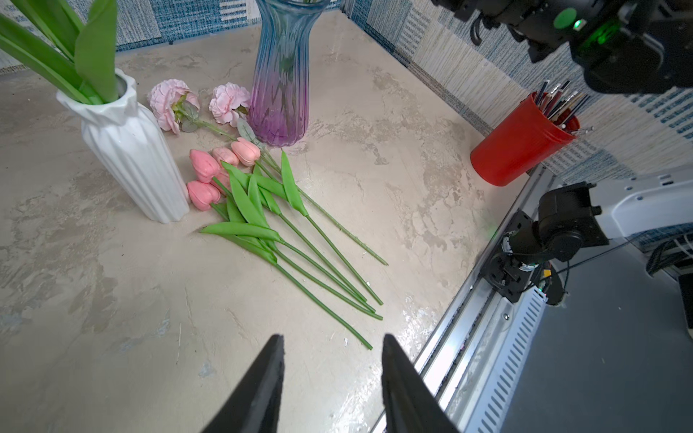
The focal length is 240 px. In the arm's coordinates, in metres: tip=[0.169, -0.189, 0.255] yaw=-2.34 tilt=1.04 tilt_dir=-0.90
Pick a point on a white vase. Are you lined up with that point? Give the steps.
White vase: at (121, 132)
Spot straight below the gripper: (290, 364)
Error right in the picture: about -0.173 m
Error up in the picture: about 0.157 m
Picture right, in the arm's axes = (cos(yaw), sin(yaw)) = (cos(-2.34), sin(-2.34)) = (-0.696, -0.718)
Picture up, in the arm's axes = (-sin(yaw), cos(yaw)) = (0.718, -0.696)
Move = error right * picture right + error up * picture up = -0.173 * (-0.696, -0.718) + 0.157 * (0.718, -0.696) = (0.233, 0.015) m
New position = tip + move = (0.169, -0.189) + (0.233, 0.015) = (0.402, -0.174) m
Distance to move = sqrt(0.233^2 + 0.015^2) = 0.233 m
Lined up (within 0.02 m)? 0.233 >= 0.02, so no
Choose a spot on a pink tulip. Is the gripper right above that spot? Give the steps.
Pink tulip: at (203, 193)
Spot straight below the gripper: (290, 364)
Error right in the picture: about -0.139 m
Error up in the picture: about 0.187 m
Picture right, in the arm's axes = (cos(yaw), sin(yaw)) = (cos(-2.34), sin(-2.34)) = (-0.696, -0.718)
Picture up, in the arm's axes = (-sin(yaw), cos(yaw)) = (0.718, -0.696)
Move = error right * picture right + error up * picture up = -0.139 * (-0.696, -0.718) + 0.187 * (0.718, -0.696) = (0.231, -0.030) m
New position = tip + move = (0.169, -0.189) + (0.231, -0.030) = (0.400, -0.219) m
Distance to move = sqrt(0.231^2 + (-0.030)^2) = 0.233 m
Lined up (within 0.02 m)? 0.233 >= 0.02, so no
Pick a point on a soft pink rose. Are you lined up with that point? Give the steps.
Soft pink rose: at (232, 95)
Spot straight below the gripper: (290, 364)
Error right in the picture: about -0.139 m
Error up in the picture: about 0.368 m
Picture right, in the arm's axes = (cos(yaw), sin(yaw)) = (cos(-2.34), sin(-2.34)) = (-0.696, -0.718)
Picture up, in the arm's axes = (-sin(yaw), cos(yaw)) = (0.718, -0.696)
Move = error right * picture right + error up * picture up = -0.139 * (-0.696, -0.718) + 0.368 * (0.718, -0.696) = (0.361, -0.156) m
New position = tip + move = (0.169, -0.189) + (0.361, -0.156) = (0.530, -0.345) m
Distance to move = sqrt(0.361^2 + (-0.156)^2) = 0.393 m
Lined up (within 0.02 m)? 0.393 >= 0.02, so no
